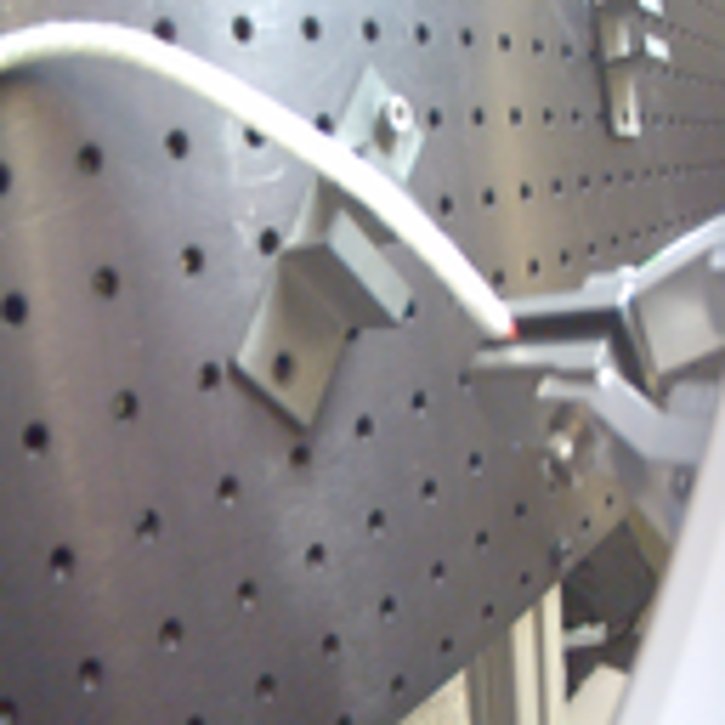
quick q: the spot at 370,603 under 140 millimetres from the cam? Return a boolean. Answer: False
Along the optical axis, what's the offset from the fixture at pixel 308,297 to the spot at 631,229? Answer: Behind the fixture at pixel 308,297, at a greater camera distance, sits the spot at 631,229, by 130 millimetres.
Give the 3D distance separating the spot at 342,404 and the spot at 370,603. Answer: The real-world distance between the spot at 342,404 and the spot at 370,603 is approximately 53 millimetres.
